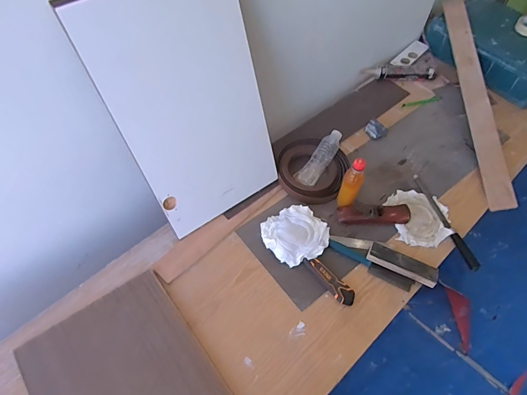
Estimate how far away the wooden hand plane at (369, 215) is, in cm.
97.3
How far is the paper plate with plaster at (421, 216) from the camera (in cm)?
98.7
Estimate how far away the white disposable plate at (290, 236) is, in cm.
93.1
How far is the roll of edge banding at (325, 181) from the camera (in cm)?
103.9
